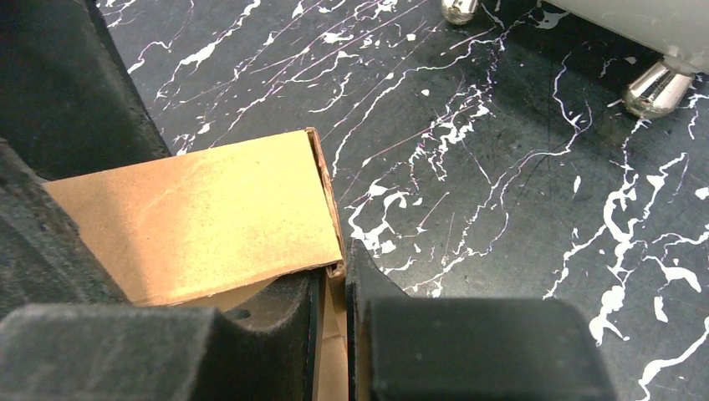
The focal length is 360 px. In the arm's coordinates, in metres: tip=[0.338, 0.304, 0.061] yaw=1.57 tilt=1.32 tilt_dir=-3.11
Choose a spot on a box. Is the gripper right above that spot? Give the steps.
Box: at (210, 220)
Spot straight below the gripper: (336, 247)
Error right in the picture ~ -0.026 m
Error up in the picture ~ -0.009 m (measured in the arm's xy plane; from this camera angle, the point appears above the landing spot)
Picture right, in the arm's axes = (cos(yaw), sin(yaw)) = (cos(1.57), sin(1.57)) = (0.001, 1.000)
Picture up, in the arm's axes = (-sin(yaw), cos(yaw)) = (-1.000, 0.001)
Move = error right * picture right + error up * picture up = -0.026 * (0.001, 1.000) + (-0.009) * (-1.000, 0.001) = (0.009, -0.026) m
New position = tip + move = (0.338, 0.304) + (0.009, -0.026) = (0.347, 0.278) m
Length of the move = sqrt(0.009**2 + (-0.026)**2) = 0.028 m
Lined up (within 0.02 m)? 0.028 >= 0.02, so no
